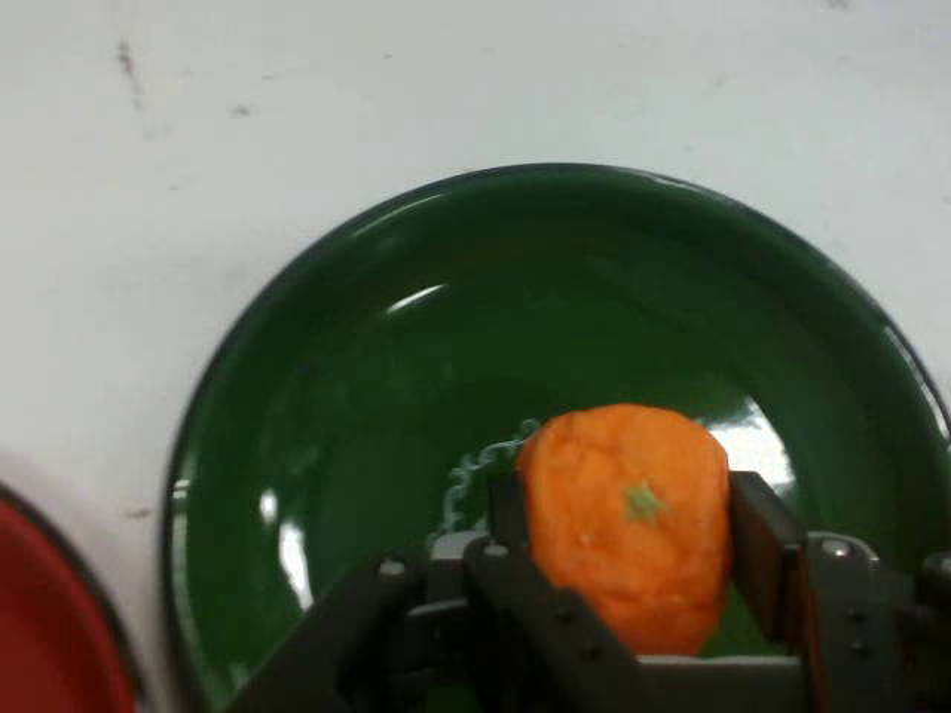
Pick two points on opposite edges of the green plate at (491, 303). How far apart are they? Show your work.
Physical span ≈ 21.2 cm
Edge pixels: (170, 477), (895, 328)
Span in pixels = √((895 - 170)² + (477 - 328)²) = 740 px
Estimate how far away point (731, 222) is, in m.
0.281
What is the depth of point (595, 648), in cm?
10.5
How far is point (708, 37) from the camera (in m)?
0.351
